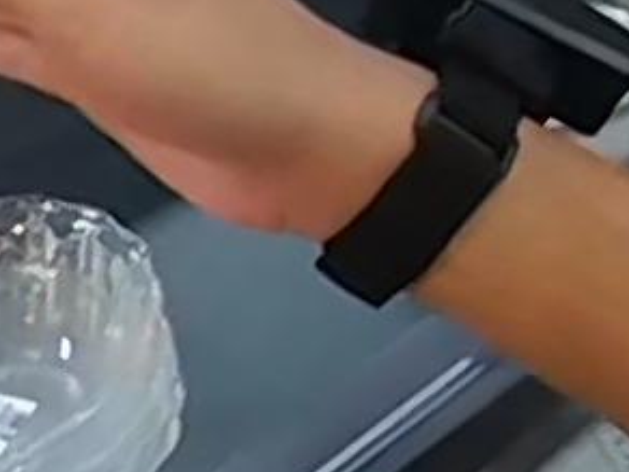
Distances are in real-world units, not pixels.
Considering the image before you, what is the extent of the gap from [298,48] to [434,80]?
3.5 centimetres

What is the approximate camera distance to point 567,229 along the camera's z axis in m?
0.371

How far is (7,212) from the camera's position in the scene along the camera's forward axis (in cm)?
49.6

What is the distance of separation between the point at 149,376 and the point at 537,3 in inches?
6.52

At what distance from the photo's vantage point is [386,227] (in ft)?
1.238

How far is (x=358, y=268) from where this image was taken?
0.389 metres

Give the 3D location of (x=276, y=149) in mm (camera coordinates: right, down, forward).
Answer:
(-9, -21, 362)

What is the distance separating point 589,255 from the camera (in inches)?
14.78

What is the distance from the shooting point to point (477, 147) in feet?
1.174

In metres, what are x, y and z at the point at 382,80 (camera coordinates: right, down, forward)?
(0.017, -0.039, 0.369)

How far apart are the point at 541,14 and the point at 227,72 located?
89mm

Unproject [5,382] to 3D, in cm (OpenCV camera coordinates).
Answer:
(-10.8, 5.1, 50.5)

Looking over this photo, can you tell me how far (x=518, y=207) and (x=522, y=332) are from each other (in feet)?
0.139

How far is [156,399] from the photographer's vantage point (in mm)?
454

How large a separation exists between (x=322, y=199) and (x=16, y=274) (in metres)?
0.175

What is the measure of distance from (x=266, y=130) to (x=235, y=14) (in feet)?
0.096

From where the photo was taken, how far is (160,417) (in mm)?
454

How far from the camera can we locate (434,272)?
0.382 metres
